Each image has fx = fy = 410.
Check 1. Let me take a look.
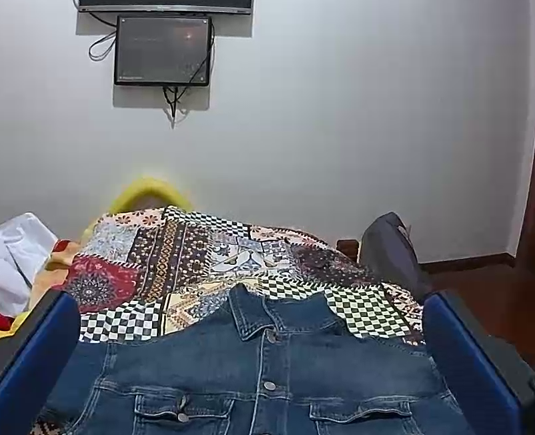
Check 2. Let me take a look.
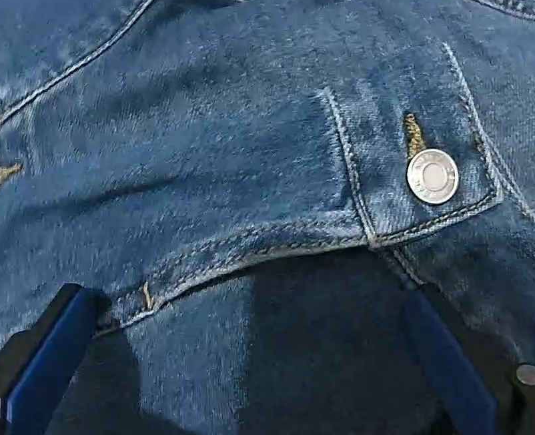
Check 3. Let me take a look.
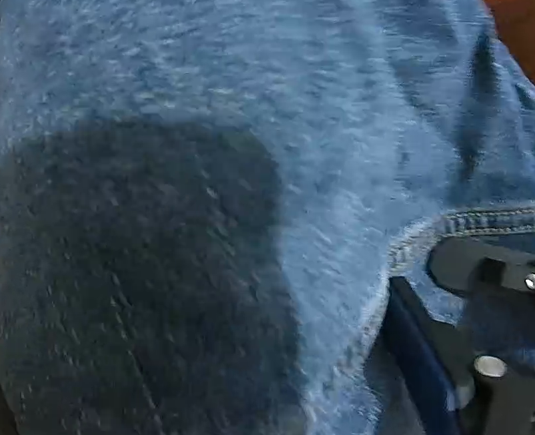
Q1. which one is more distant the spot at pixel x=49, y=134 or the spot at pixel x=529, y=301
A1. The spot at pixel x=529, y=301.

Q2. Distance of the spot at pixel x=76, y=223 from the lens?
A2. 0.06 metres.

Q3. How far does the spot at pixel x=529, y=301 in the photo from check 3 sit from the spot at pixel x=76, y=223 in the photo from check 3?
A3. 0.12 metres.

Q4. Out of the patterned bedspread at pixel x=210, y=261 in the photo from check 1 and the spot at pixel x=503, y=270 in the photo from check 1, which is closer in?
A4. The patterned bedspread at pixel x=210, y=261 in the photo from check 1.

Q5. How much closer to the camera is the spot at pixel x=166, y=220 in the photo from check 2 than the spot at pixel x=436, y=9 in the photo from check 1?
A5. 1.67 metres.

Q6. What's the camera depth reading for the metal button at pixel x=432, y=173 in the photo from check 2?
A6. 0.11 metres.

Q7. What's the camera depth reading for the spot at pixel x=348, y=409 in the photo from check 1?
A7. 0.50 metres.

